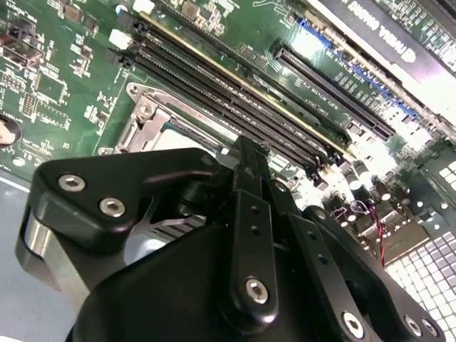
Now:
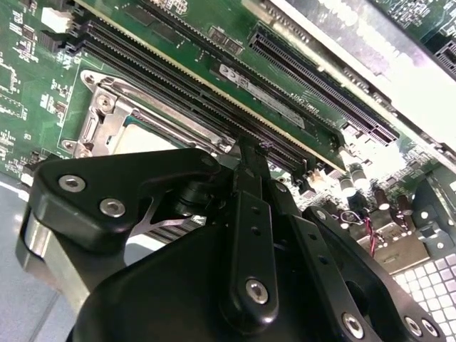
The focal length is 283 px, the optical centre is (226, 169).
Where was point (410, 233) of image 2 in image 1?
[409, 220]
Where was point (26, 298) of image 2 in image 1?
[63, 297]
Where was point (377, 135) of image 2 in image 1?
[378, 131]
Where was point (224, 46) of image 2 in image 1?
[252, 61]
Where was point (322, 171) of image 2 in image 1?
[333, 165]
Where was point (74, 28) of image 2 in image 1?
[134, 45]
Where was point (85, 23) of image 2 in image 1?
[141, 43]
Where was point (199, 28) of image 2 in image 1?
[232, 47]
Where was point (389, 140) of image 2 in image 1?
[387, 135]
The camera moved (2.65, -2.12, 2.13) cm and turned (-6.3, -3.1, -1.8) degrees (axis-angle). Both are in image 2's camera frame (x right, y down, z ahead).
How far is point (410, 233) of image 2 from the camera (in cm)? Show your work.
Match in image 1: (409, 220)
Lens distortion: small
With the camera's turn undone = (409, 220) rotated by (6.3, 3.1, 1.8) degrees = (427, 196)
Parallax in y = 196 − 233 = -37 px
Pixels from centre = 196 − 169 = 27 px
Depth = (focal length × move down − pixels from centre × move ahead) ÷ parallax = (283 × (-2.12) − 27 × 2.13) ÷ (-37) = (-599.96 − 57.51) ÷ (-37) = -657.47 ÷ (-37) = 17.8 cm
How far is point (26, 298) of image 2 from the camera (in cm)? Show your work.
Match in image 1: (63, 297)
Lens distortion: small
With the camera's turn undone = (63, 297) rotated by (6.3, 3.1, 1.8) degrees = (86, 254)
Parallax in x = 86 − 26 = 60 px
Pixels from centre = 86 − 226 = -140 px
Depth = (focal length × move right − pixels from centre × move ahead) ÷ parallax = (283 × 2.65 − (-140) × 2.13) ÷ 60 = (749.95 − (-298.2)) ÷ 60 = 1048.15 ÷ 60 = 17.5 cm
